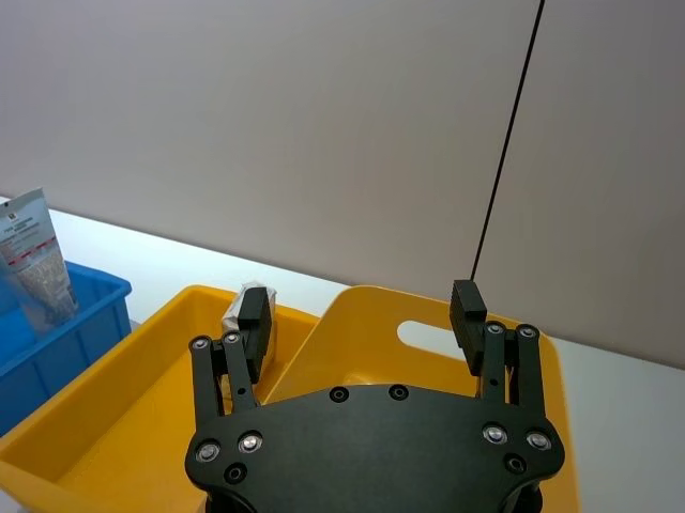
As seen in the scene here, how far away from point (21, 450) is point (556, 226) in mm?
513

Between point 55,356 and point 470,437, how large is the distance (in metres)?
0.419

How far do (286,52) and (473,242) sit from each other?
299mm

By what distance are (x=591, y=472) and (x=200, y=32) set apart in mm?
593

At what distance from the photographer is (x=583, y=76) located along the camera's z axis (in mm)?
366

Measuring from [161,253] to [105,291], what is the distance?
0.167 meters

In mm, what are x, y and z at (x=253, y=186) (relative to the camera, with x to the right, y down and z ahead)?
(-119, -89, 551)

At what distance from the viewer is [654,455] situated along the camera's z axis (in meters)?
0.383

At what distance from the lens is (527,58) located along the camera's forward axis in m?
0.384

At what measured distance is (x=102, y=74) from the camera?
53.7 cm

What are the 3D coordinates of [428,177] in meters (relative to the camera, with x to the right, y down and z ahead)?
(0.095, -0.086, 0.471)

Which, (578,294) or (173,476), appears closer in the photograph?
(173,476)

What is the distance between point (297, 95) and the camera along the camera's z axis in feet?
1.536

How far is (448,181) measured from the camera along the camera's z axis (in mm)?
465

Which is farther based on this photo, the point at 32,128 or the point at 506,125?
the point at 32,128

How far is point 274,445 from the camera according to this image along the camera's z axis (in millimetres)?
108

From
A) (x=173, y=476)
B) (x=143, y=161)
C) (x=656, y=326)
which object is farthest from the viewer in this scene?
(x=143, y=161)

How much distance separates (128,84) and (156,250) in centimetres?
23.0

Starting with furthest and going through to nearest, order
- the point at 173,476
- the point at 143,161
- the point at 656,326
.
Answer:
the point at 143,161 > the point at 656,326 > the point at 173,476

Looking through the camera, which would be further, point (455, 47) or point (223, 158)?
point (223, 158)

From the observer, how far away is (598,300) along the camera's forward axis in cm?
47.9

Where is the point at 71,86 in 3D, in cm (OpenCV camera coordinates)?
(-37.0, -22.9, 56.5)

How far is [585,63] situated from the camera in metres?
0.361
